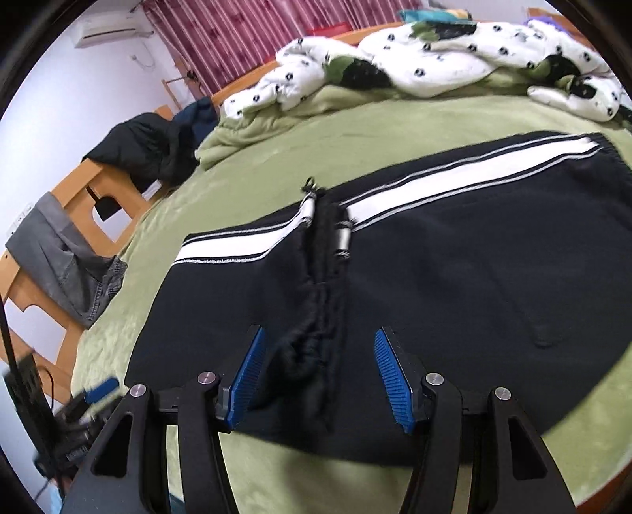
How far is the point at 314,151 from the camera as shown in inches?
17.72

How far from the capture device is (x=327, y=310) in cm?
17.7

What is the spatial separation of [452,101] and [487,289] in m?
0.540

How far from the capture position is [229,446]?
0.148 meters

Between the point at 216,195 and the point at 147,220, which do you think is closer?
the point at 216,195

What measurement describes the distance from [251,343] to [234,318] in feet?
0.410

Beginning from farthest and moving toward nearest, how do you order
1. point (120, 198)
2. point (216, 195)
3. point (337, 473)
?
1. point (120, 198)
2. point (216, 195)
3. point (337, 473)

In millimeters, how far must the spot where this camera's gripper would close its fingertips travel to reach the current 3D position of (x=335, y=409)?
55

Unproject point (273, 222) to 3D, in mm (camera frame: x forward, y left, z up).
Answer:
(284, 56, 57)

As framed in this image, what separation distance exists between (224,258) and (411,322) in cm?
22.0

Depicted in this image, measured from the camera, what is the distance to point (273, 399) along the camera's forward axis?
0.155 m

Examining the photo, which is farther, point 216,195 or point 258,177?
point 216,195

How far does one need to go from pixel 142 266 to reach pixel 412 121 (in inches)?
27.35

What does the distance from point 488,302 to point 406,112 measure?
1.569 ft

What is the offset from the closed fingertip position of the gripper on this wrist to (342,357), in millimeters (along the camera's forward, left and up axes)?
(29, -14, -23)

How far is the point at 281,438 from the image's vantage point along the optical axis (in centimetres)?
13.8

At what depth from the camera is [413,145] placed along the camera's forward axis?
329 millimetres

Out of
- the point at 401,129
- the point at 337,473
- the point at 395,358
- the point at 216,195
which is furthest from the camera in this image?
the point at 216,195

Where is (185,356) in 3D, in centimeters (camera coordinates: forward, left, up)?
(19.7, 12.9, -8.3)

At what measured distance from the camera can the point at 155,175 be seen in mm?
764

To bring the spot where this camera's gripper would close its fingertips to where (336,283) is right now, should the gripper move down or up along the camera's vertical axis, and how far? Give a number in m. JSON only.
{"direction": "up", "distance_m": 0.025}

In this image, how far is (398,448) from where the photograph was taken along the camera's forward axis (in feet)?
0.351

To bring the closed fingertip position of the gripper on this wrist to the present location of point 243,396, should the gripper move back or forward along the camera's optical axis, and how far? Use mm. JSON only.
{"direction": "back", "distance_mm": 54}

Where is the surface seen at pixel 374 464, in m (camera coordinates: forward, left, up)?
(0.109, -0.032, -0.117)

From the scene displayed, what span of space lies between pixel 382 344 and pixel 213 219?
42.8cm

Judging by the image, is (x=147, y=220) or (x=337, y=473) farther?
(x=147, y=220)

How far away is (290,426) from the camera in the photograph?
0.459 feet
